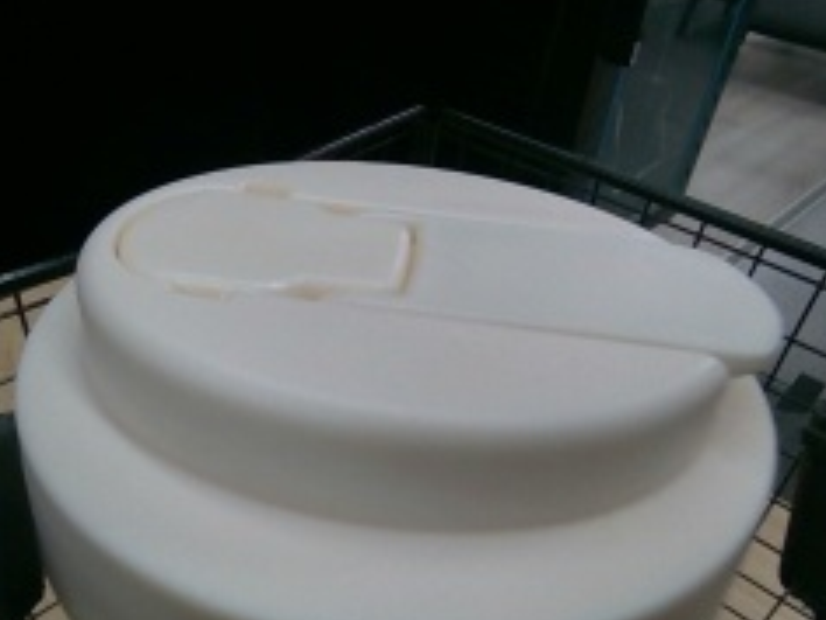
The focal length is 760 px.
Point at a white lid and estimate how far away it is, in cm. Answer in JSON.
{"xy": [393, 415], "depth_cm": 6.3}
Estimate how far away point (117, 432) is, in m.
0.07
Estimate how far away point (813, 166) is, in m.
2.19
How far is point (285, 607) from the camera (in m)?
0.06
